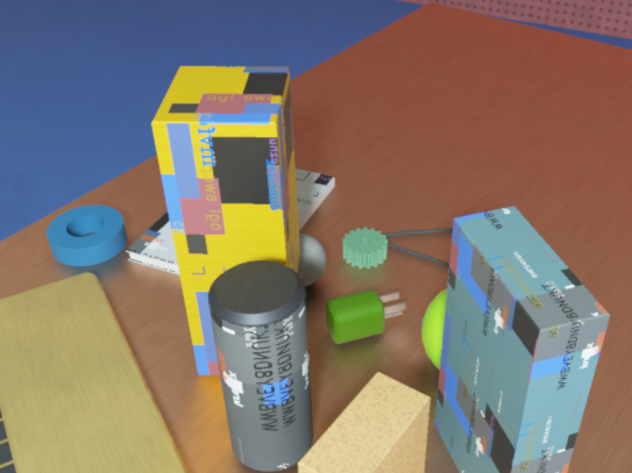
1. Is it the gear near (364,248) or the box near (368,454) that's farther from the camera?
gear
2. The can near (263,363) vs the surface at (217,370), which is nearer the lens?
can near (263,363)
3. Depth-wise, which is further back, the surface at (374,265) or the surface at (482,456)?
surface at (374,265)
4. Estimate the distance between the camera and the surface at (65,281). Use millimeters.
614
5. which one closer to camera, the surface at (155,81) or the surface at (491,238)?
surface at (491,238)
